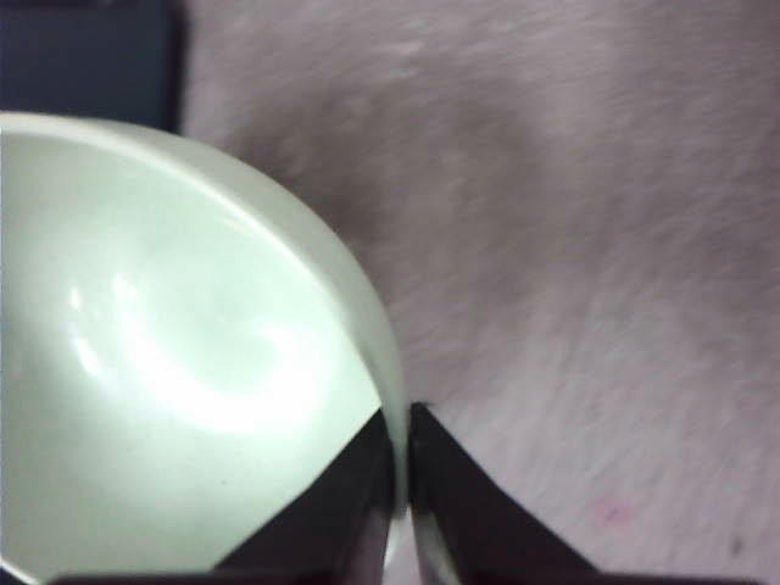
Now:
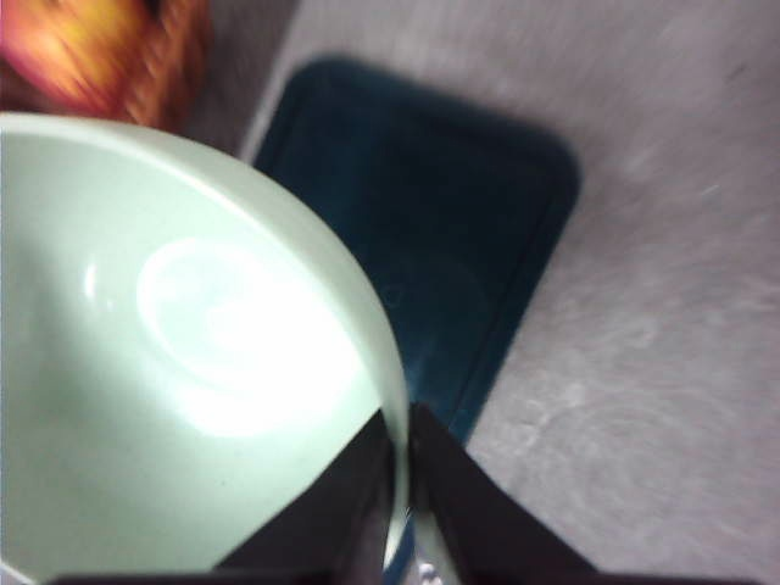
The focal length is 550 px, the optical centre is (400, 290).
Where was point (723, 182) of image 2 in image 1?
out of view
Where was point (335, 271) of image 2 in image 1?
moved
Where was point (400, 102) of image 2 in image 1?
out of view
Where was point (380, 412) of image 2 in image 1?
on the gripper
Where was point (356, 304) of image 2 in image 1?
moved
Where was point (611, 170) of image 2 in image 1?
out of view
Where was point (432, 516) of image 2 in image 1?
on the gripper
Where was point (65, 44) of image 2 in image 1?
out of view
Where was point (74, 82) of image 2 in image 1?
out of view
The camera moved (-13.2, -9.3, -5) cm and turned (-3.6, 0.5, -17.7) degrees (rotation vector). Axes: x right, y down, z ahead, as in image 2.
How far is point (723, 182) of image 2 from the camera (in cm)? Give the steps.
Same point in image 1: out of view, so can't triangulate
Depth by eye ≈ 25.0 cm
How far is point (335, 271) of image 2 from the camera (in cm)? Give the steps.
Same point in image 1: it moved, so can't triangulate
Depth by eye ≈ 10.1 cm
